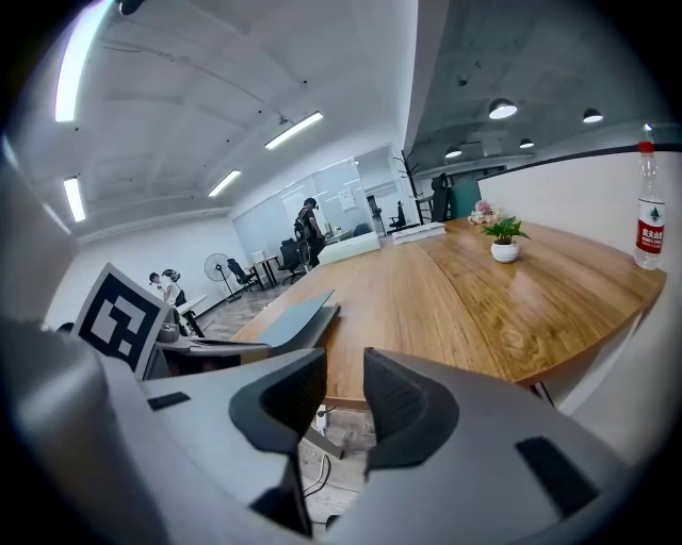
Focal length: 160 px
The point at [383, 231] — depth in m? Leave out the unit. 4.23
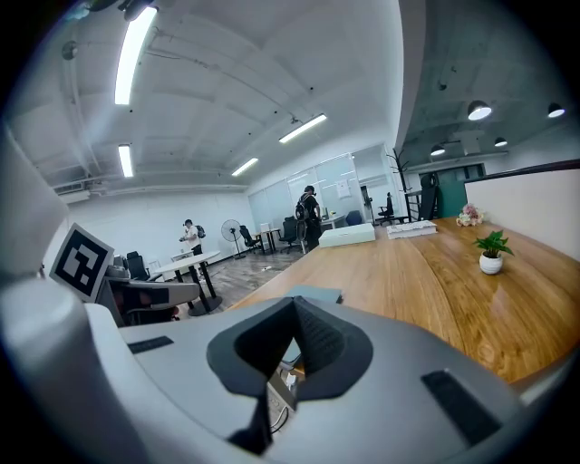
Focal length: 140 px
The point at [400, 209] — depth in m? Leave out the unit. 2.89
